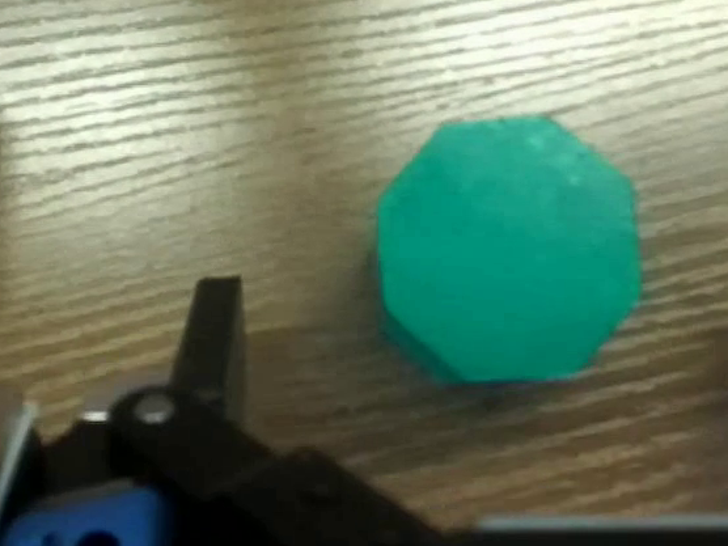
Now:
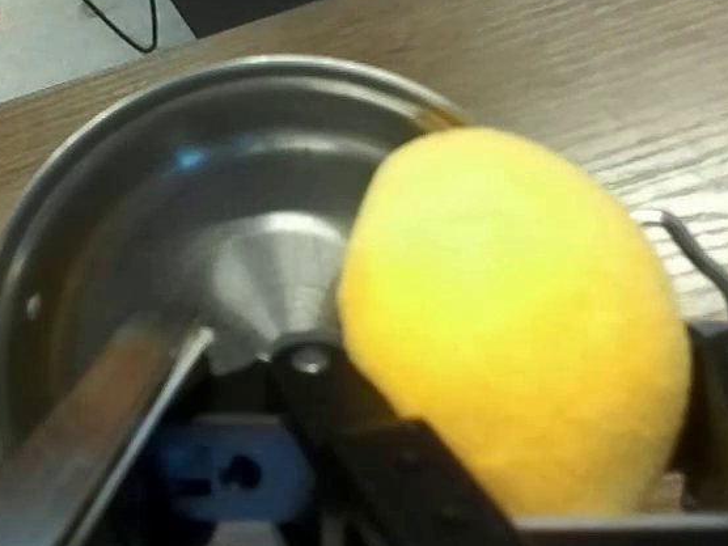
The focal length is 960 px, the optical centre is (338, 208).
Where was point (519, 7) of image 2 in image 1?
out of view
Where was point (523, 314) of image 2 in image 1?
moved
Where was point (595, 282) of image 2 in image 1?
moved
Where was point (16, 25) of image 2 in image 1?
out of view
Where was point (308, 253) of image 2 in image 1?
out of view
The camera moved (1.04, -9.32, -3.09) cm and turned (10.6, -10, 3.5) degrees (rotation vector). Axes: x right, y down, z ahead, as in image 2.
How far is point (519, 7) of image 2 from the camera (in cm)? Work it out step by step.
Same point in image 1: out of view, so can't triangulate
Depth ≈ 27.2 cm
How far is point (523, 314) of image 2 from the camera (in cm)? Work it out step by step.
Same point in image 1: it moved, so can't triangulate
Depth ≈ 11.8 cm
